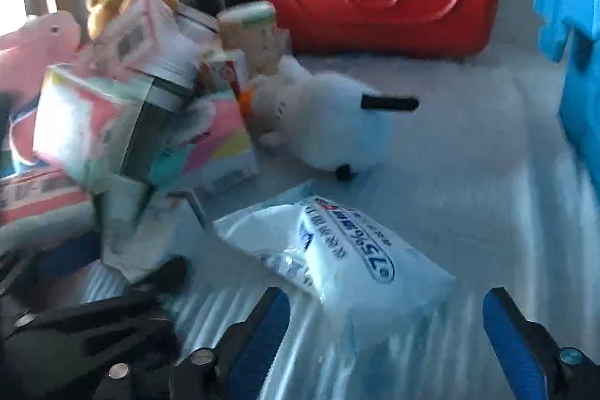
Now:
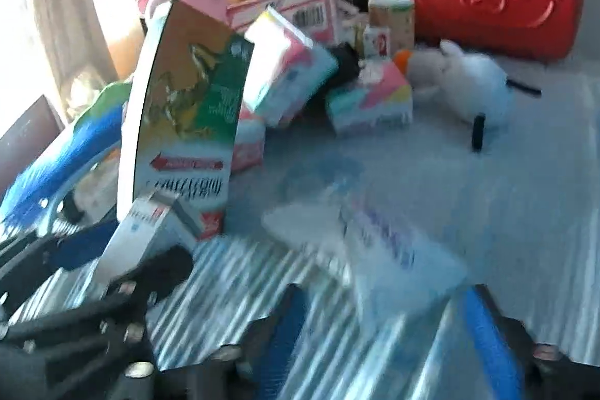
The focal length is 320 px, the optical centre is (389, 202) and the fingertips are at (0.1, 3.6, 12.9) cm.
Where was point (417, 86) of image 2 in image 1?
[261, 129]
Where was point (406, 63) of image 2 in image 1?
[251, 96]
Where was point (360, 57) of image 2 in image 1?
[202, 93]
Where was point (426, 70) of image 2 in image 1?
[267, 107]
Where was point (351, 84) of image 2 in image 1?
[176, 140]
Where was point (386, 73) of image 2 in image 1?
[218, 117]
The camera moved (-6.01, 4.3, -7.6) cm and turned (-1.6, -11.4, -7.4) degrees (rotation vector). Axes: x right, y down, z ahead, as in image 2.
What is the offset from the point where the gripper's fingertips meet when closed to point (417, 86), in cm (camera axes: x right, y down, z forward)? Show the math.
Match in image 1: (261, 129)
Lens distortion: too large to triangulate
Estimated depth ≈ 30.6 cm
Right of the camera ≈ 2.9 cm
Down from the camera ≈ -11.7 cm
From the fingertips = (right, down, depth) - fingertips = (2.9, -11.7, 30.6) - (0.1, 3.6, 12.9) = (2.8, -15.3, 17.7) cm
Between the fingers? no
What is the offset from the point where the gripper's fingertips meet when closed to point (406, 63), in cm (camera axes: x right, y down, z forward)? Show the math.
Match in image 1: (251, 96)
Lens distortion: too large to triangulate
Estimated depth ≈ 30.8 cm
Right of the camera ≈ 1.8 cm
Down from the camera ≈ -14.5 cm
From the fingertips = (right, down, depth) - fingertips = (1.8, -14.5, 30.8) - (0.1, 3.6, 12.9) = (1.7, -18.1, 17.9) cm
Between the fingers? no
